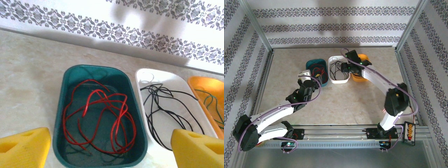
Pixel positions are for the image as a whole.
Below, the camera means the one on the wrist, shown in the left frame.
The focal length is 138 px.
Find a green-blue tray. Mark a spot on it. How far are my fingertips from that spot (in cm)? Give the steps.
Where the fingertips would meet: pixel (110, 135), depth ≈ 9.4 cm
Green-blue tray: pixel (94, 67), depth ≈ 36.5 cm
Forward = object depth − fingertip depth = 36.5 − 9.4 = 27.1 cm
Right of the fingertips ≈ -4.0 cm
Down from the fingertips ≈ -8.1 cm
Distance = √(forward² + right² + down²) = √(27.1² + (-4.0)² + (-8.1)²) = 28.6 cm
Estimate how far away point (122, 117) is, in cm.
34.3
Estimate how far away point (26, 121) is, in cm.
29.2
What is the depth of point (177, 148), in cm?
8.8
